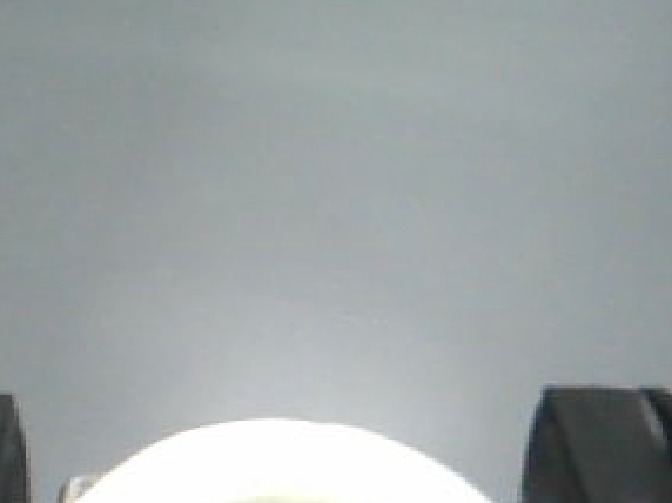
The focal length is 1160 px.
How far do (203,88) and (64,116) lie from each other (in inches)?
8.55

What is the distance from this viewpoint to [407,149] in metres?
1.719

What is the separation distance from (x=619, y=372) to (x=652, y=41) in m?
0.718

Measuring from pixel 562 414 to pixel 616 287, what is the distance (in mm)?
1467

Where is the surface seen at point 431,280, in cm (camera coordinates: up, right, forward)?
(-3.8, 12.5, 154.9)

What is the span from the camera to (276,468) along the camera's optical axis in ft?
0.386

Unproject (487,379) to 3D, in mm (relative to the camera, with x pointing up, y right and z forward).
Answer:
(-154, 183, 1445)

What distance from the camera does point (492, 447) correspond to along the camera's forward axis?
1378 mm

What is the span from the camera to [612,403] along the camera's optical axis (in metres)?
0.154

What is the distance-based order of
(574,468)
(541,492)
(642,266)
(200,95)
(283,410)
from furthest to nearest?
(200,95)
(642,266)
(283,410)
(541,492)
(574,468)

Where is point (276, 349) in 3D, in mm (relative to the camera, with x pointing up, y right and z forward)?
(-120, -74, 1449)

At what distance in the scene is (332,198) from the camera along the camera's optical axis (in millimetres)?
1638

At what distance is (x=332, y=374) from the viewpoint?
142.8 centimetres

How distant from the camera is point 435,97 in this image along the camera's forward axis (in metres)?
1.807

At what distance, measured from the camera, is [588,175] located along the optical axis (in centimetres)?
170.9

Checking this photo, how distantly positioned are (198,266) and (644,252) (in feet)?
1.985

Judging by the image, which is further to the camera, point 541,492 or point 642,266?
point 642,266

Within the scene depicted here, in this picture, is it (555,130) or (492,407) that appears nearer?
(492,407)

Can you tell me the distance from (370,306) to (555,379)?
24.5 centimetres

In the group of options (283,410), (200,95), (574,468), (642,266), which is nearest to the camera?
(574,468)

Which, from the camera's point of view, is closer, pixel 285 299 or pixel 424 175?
pixel 285 299

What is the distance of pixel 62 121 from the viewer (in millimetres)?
1707

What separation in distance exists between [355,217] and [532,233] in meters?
0.243
